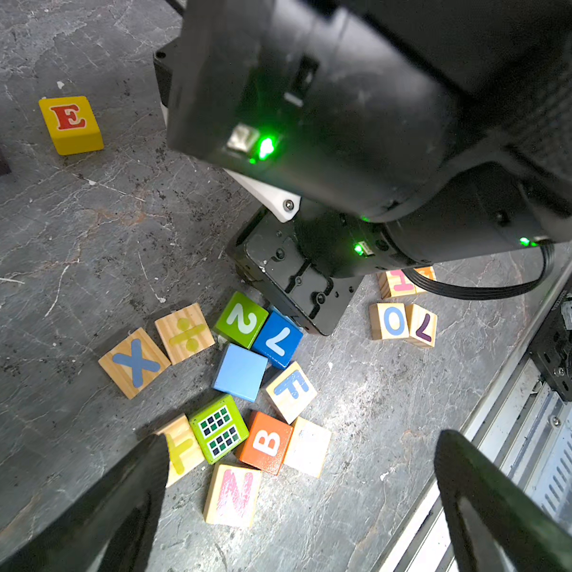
Prompt: how much do we shift the wrist sideways to center the fingers on the green block seen at (219, 427)
Response: 2.1 inches left

Prompt: In the approach direction, what's the distance between the fingertips and the blue block seen at (241, 370)?
Response: About 4.2 inches

Prompt: Would you say the blue block seen at (241, 370) is left or right of the gripper?
Response: Left

Prompt: The green block seen at (219, 427) — how far ahead of the fingertips along the approach axis?
Response: About 3.0 inches

